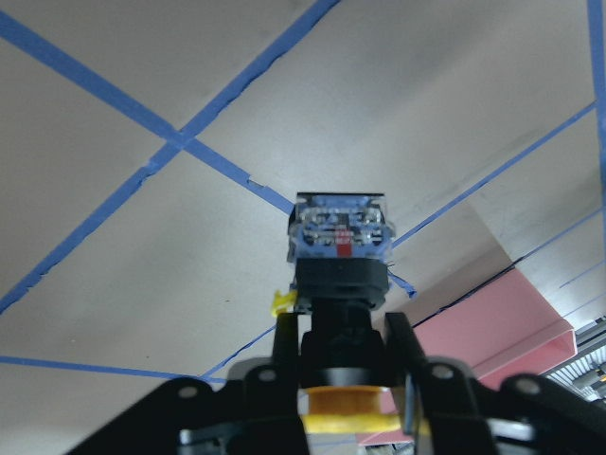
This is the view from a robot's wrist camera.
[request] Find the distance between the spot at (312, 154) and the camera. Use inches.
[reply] About 11.4 inches
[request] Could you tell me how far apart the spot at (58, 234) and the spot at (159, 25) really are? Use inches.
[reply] About 5.7 inches
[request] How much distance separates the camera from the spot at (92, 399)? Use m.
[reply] About 0.444 meters
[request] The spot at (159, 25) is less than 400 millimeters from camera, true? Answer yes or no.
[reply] Yes
